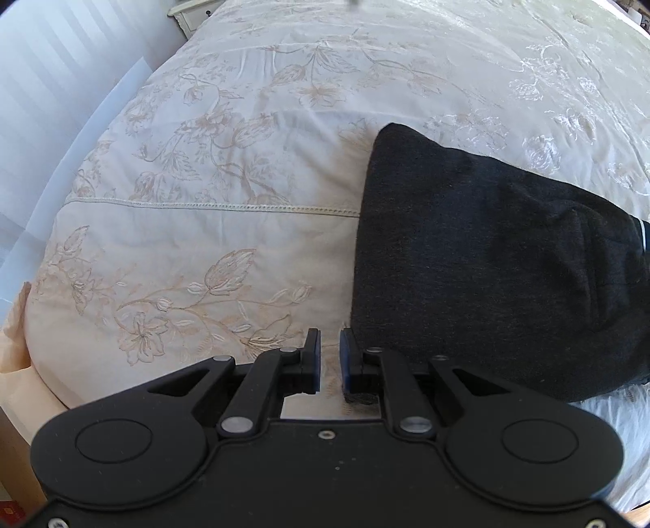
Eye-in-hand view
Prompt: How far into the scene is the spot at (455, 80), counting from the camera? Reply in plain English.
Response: Approximately 32.5 cm.

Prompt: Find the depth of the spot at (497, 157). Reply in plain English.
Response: Somewhere near 27.6 cm.

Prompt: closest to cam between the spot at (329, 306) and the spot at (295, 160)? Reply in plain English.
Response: The spot at (329, 306) is closer to the camera.

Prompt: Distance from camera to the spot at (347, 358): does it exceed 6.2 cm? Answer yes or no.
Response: yes

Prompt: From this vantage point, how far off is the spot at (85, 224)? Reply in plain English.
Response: It's 32.1 cm away.

